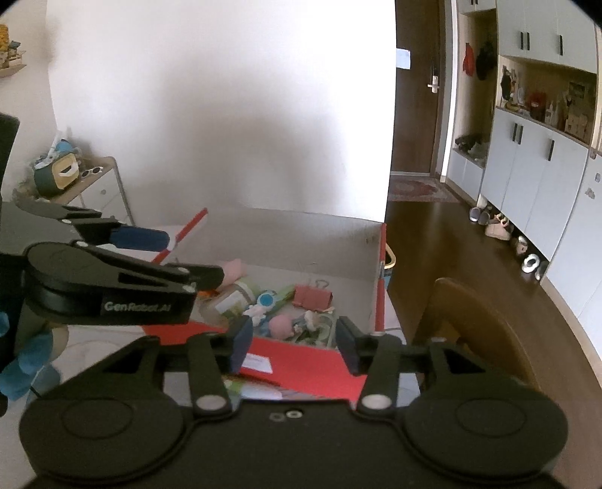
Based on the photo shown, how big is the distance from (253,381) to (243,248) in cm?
22.0

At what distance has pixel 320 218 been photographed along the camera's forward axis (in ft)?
1.232

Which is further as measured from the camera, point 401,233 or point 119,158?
point 401,233

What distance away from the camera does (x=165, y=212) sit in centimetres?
123.9

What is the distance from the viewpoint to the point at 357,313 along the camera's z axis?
362 mm

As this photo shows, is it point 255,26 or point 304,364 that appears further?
point 255,26

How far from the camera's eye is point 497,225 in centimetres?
168.1

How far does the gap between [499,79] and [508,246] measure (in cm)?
128.3

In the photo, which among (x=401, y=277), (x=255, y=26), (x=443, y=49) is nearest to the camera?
(x=255, y=26)

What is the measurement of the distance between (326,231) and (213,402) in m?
0.336

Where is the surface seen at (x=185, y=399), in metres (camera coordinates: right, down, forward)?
(-0.125, 0.163, 0.270)

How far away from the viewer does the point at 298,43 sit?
81.9 centimetres

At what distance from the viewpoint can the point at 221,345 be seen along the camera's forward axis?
0.104m

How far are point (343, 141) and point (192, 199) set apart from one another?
2.335 feet

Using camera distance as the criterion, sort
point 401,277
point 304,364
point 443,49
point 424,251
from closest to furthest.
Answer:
point 304,364 → point 401,277 → point 424,251 → point 443,49

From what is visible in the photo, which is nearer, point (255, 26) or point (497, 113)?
point (255, 26)

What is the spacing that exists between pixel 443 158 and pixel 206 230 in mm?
2693

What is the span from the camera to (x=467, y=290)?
1.153 feet

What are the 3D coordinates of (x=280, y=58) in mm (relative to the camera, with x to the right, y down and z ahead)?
(-58, -738, 855)

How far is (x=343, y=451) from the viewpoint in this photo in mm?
46

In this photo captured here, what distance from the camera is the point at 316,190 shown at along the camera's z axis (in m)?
1.199

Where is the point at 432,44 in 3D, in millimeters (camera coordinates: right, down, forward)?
(1285, -1979, 1826)

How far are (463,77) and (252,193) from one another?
7.493ft
